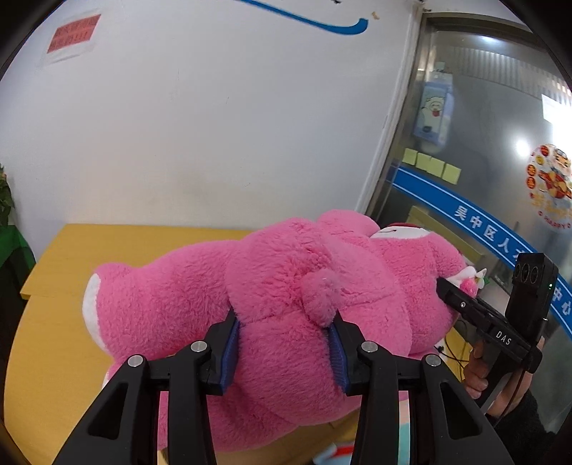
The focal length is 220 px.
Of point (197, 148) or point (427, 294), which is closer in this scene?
point (427, 294)

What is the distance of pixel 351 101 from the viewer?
71.9 centimetres

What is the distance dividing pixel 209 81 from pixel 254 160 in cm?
33.0

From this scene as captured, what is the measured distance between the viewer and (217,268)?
115 millimetres

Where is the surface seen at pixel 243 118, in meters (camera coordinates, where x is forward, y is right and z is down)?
(0.639, -0.128, -0.420)

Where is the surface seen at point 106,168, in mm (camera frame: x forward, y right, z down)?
(532, -592, -258)

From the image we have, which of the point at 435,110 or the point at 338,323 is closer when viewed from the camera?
the point at 338,323

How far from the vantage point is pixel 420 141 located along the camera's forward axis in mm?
800

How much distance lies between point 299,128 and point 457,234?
0.75 meters

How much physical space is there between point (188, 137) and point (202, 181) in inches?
6.53

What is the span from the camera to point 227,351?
76mm

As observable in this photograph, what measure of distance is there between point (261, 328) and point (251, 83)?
0.75m

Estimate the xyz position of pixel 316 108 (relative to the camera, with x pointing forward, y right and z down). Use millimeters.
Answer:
(698, 131, -509)

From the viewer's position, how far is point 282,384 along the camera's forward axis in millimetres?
88

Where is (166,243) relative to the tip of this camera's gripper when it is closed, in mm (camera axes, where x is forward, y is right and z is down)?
(523, -381, -39)

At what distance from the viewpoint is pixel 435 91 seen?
0.65 meters

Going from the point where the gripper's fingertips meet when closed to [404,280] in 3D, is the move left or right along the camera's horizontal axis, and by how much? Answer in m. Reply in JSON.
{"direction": "right", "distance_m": 0.119}

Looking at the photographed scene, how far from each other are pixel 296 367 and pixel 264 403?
0.094 ft

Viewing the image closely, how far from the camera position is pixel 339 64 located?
611 mm

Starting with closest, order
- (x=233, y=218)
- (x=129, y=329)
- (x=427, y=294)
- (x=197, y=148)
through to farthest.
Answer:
(x=129, y=329) → (x=427, y=294) → (x=197, y=148) → (x=233, y=218)

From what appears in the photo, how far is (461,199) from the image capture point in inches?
25.47

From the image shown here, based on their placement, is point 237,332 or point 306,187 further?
point 306,187

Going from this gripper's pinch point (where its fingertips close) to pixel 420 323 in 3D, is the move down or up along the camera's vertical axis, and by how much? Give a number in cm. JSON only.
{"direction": "down", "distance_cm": 4.5}

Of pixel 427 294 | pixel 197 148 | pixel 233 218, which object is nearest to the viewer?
pixel 427 294

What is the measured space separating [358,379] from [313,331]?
0.120 feet

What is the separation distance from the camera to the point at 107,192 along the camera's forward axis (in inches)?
22.67

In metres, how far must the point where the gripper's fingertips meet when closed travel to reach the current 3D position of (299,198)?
0.80
